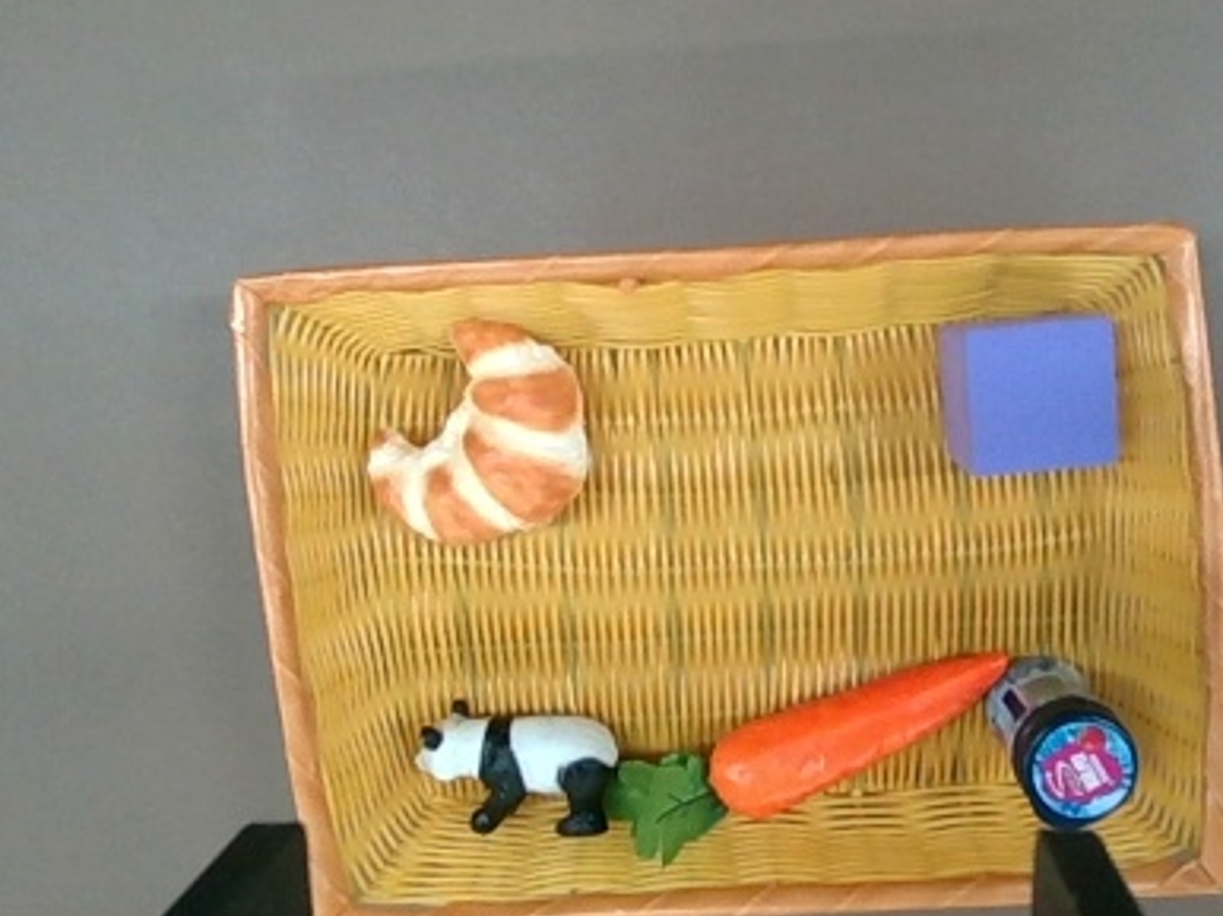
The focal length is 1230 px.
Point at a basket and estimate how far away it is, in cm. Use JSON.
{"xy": [777, 537], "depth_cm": 56.5}
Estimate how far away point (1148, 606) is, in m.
0.538
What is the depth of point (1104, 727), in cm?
48.6
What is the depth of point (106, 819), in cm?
58.2
